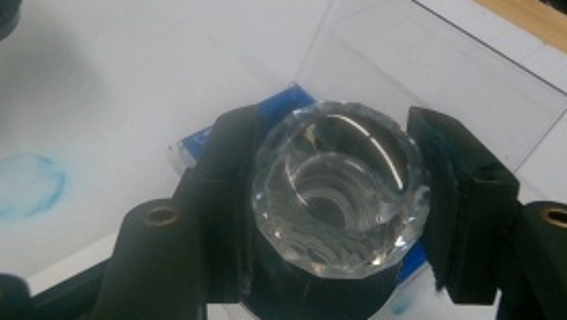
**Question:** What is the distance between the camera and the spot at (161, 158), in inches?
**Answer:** Maybe 10 in.

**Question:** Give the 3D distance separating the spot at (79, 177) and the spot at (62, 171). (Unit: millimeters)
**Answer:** Around 11 mm, point to point.

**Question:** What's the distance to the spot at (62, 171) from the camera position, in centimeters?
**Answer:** The camera is 25 cm from the spot at (62, 171).

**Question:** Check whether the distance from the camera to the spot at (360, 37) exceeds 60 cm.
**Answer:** no

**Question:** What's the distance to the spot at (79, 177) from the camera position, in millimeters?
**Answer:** About 252 mm from the camera.

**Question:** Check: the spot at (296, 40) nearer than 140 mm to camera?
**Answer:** no

